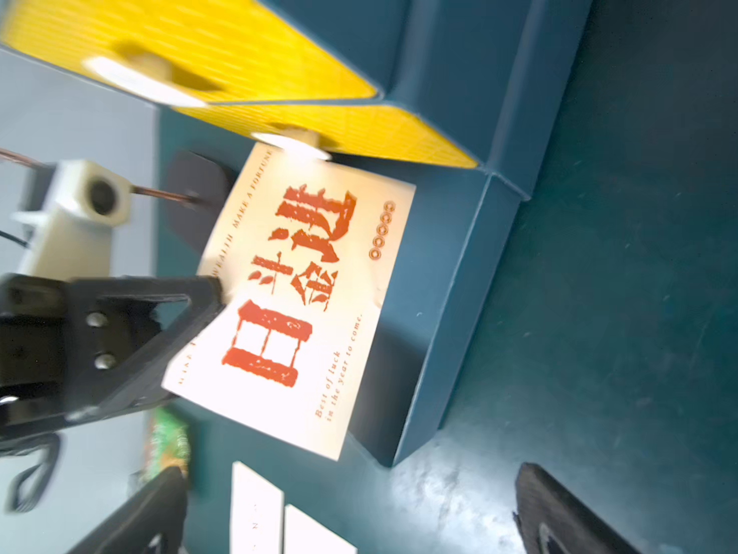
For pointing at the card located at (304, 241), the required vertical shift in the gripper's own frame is up.
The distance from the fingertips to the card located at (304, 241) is 113mm.
